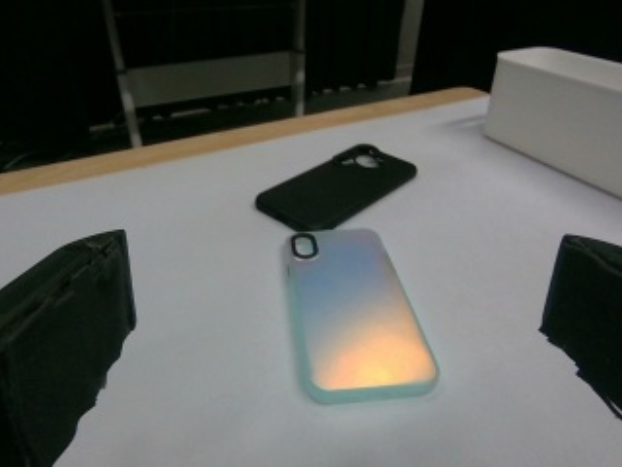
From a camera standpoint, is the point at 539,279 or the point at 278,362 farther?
the point at 539,279

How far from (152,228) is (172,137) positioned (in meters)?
1.785

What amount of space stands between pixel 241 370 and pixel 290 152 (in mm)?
290

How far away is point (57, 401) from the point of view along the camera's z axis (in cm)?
6.3

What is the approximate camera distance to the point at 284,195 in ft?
1.244

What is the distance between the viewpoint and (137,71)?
5.143 feet

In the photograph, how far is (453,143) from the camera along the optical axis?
51.1cm

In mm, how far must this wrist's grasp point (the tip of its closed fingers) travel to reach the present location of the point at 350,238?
217

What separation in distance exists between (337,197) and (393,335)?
15.9 cm

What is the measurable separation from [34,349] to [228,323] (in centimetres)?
21.2

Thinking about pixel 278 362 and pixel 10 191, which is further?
pixel 10 191

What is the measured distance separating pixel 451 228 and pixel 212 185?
0.224 metres

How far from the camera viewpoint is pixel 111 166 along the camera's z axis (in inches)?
18.33

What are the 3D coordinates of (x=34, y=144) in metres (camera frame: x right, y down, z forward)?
(-1.124, -0.359, 1.670)

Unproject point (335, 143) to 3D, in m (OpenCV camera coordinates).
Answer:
(0.028, -0.107, 0.501)

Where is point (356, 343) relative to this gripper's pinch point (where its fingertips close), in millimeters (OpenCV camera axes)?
(20, 56, 131)

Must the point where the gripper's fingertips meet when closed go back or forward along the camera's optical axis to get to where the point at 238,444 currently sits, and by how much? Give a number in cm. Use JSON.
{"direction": "forward", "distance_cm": 8.9}

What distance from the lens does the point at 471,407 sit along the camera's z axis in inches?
8.87

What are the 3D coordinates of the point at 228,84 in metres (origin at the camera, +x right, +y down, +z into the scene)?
(-0.354, -0.634, 1.790)

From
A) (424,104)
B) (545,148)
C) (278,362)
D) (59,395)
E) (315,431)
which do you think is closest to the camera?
(59,395)

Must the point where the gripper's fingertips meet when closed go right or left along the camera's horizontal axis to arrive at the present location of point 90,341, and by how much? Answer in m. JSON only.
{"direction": "left", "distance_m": 0.044}

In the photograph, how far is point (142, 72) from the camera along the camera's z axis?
158.0cm

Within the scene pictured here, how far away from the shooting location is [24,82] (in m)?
1.503

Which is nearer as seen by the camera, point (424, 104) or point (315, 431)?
point (315, 431)

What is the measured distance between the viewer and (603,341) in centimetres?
7.7

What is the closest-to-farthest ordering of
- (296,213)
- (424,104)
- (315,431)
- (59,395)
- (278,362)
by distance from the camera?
1. (59,395)
2. (315,431)
3. (278,362)
4. (296,213)
5. (424,104)

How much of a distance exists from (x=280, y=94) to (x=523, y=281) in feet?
7.164
